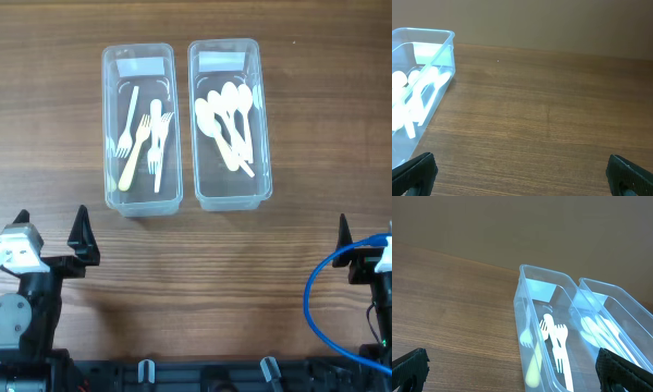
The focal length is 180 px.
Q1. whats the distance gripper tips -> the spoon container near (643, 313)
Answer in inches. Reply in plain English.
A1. Estimated at 16.8 in.

